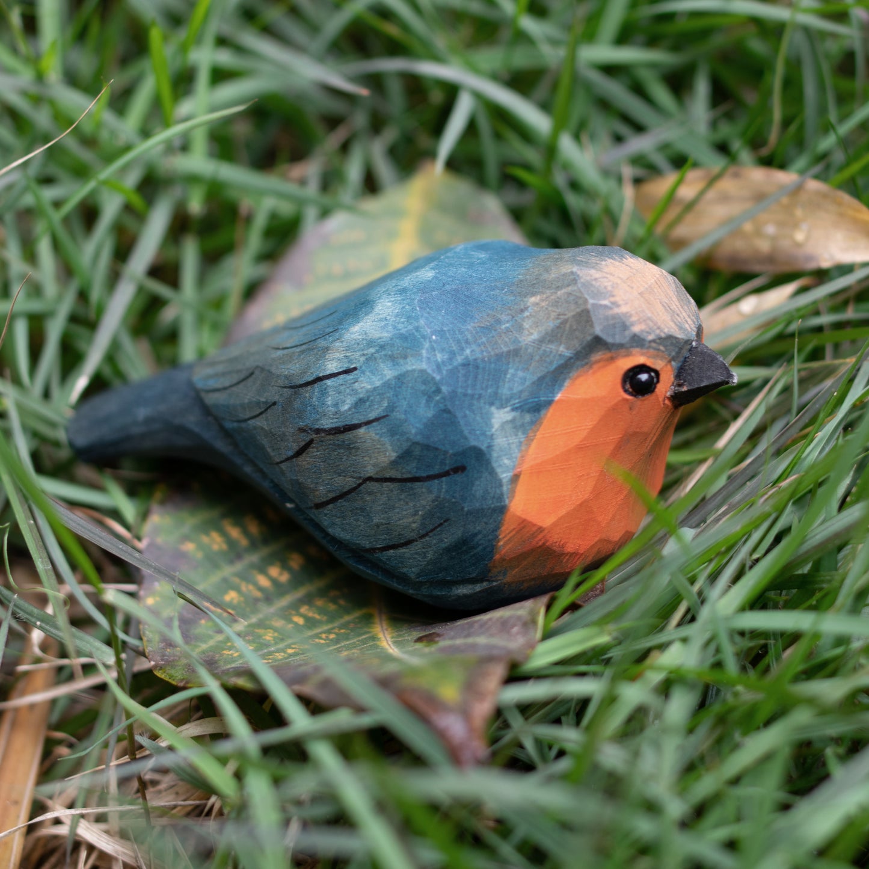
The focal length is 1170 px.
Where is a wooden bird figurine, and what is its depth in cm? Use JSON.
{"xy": [444, 414], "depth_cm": 16.8}
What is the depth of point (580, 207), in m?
0.24
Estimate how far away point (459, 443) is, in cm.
16.7
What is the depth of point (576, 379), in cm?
16.9
